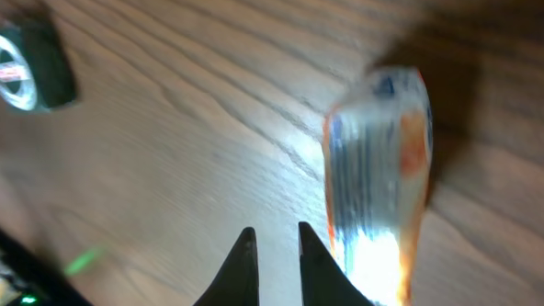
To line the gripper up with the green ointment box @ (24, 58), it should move 17.1 centimeters to the left and 3.7 centimeters up.
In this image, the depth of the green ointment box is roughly 20.7 centimeters.
